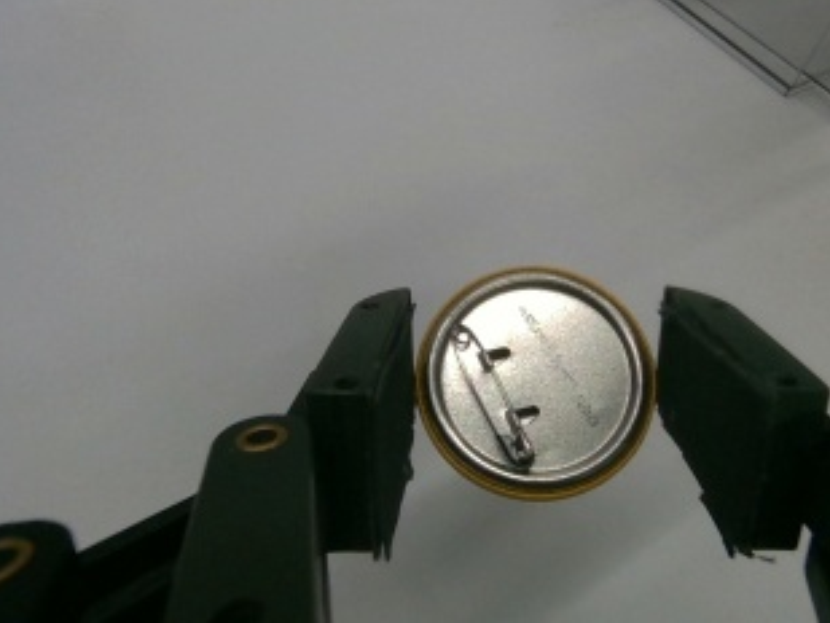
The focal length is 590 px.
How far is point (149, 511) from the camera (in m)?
0.149
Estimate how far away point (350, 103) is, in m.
0.243
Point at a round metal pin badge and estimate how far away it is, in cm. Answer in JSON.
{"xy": [533, 382], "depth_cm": 9.0}
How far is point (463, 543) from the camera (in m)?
0.151
